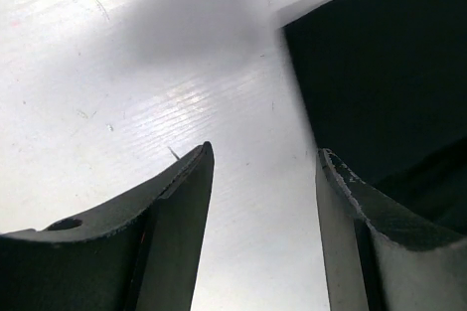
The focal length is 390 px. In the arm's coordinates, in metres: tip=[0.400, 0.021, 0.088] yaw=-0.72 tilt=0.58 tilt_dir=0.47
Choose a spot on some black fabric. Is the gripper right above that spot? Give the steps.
Black fabric: at (446, 77)
Where the gripper would land: (237, 95)
Gap right in the picture ≈ 0.124 m
Gap up in the picture ≈ 0.007 m
Picture right, in the arm's axes = (cos(yaw), sin(yaw)) = (cos(-0.72), sin(-0.72)) = (0.752, -0.659)
Picture up, in the arm's axes = (-sin(yaw), cos(yaw)) = (0.659, 0.752)
Move = gap right × picture right + gap up × picture up = 0.124 × (0.752, -0.659) + 0.007 × (0.659, 0.752) = (0.098, -0.076) m
Target = tip + move = (0.400, 0.021) + (0.098, -0.076) = (0.498, -0.055) m
Length of the move = √(0.098² + (-0.076)²) = 0.124 m
Lined up (within 0.02 m)? 0.124 ≥ 0.02, so no
